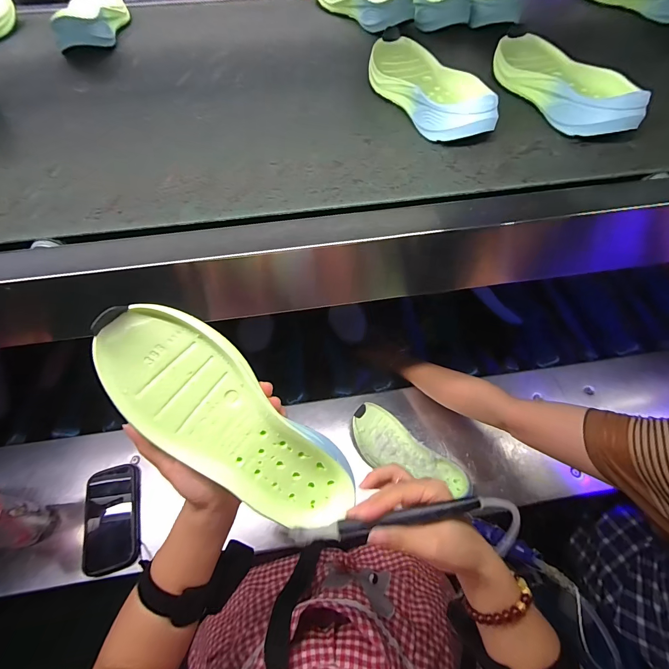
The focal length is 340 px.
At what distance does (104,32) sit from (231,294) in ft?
1.555

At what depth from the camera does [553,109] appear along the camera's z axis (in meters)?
0.437

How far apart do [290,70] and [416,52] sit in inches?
7.74

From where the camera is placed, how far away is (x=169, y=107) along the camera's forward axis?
0.472 meters

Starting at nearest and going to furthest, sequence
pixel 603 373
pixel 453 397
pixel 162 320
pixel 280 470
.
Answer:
pixel 162 320, pixel 280 470, pixel 453 397, pixel 603 373

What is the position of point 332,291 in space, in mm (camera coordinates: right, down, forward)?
(-5, -94, 751)

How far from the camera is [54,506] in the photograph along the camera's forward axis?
60.1cm

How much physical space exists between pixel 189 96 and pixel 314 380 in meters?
0.531

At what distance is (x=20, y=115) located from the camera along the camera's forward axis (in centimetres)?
45.5

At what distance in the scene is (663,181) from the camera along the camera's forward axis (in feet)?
1.197

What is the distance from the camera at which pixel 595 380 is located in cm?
70.9

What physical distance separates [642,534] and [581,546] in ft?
0.409

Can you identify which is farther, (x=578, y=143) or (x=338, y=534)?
(x=578, y=143)

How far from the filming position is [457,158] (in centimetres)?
40.1

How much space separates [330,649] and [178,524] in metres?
0.241

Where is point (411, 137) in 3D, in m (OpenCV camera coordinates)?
(0.095, -0.246, 0.425)

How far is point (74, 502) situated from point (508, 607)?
0.722 metres

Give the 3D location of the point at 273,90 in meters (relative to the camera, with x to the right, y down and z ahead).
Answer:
(-0.092, -0.367, 0.513)

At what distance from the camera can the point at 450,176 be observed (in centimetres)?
37.9

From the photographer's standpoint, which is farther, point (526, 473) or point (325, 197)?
point (526, 473)

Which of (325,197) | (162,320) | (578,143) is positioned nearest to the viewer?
(162,320)

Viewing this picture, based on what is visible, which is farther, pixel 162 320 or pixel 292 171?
pixel 292 171

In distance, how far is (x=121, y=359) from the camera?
0.876 ft
